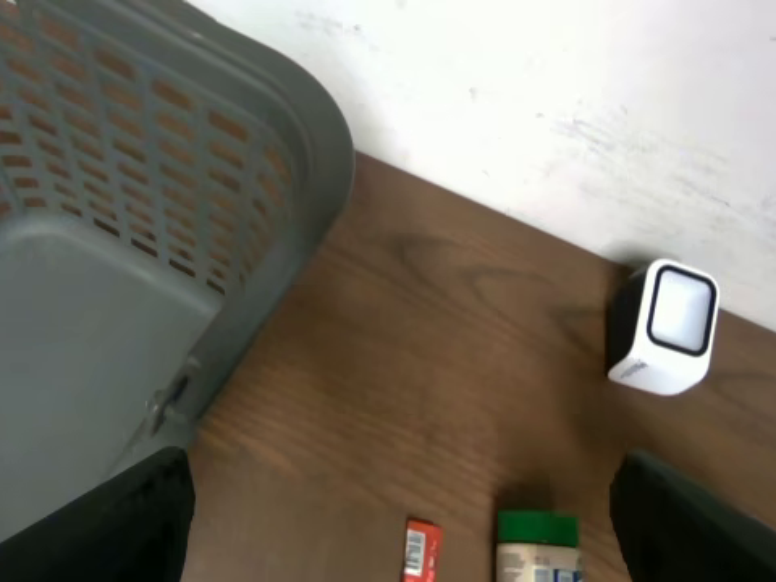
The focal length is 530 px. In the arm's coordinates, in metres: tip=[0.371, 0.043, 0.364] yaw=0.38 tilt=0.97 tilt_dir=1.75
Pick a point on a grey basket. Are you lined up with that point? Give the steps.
Grey basket: at (115, 160)
Going straight down, the gripper lands at: (260, 543)
Error right in the image ≈ -0.143 m
Error up in the image ≈ 0.245 m
Image right, in the arm's axes = (cos(yaw), sin(yaw)) = (cos(0.38), sin(0.38)) = (0.929, 0.371)
Image up, in the arm's axes = (-sin(yaw), cos(yaw)) = (-0.371, 0.929)
Move = error right × image right + error up × image up = -0.143 × (0.929, 0.371) + 0.245 × (-0.371, 0.929) = (-0.224, 0.175) m
New position = tip + move = (0.371, 0.043) + (-0.224, 0.175) = (0.147, 0.218) m
Length of the move = √((-0.224)² + 0.175²) = 0.284 m
Lined up (within 0.02 m)? 0.284 ≥ 0.02, so no
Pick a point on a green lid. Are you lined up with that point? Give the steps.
Green lid: at (547, 527)
Going straight down, the gripper lands at: (260, 543)
Error right in the image ≈ 0.227 m
Error up in the image ≈ 0.015 m
Image right, in the arm's axes = (cos(yaw), sin(yaw)) = (cos(0.38), sin(0.38)) = (0.929, 0.371)
Image up, in the arm's axes = (-sin(yaw), cos(yaw)) = (-0.371, 0.929)
Move = error right × image right + error up × image up = 0.227 × (0.929, 0.371) + 0.015 × (-0.371, 0.929) = (0.205, 0.098) m
New position = tip + move = (0.371, 0.043) + (0.205, 0.098) = (0.576, 0.141) m
Length of the move = √(0.205² + 0.098²) = 0.227 m
Lined up (within 0.02 m)? 0.227 ≥ 0.02, so no
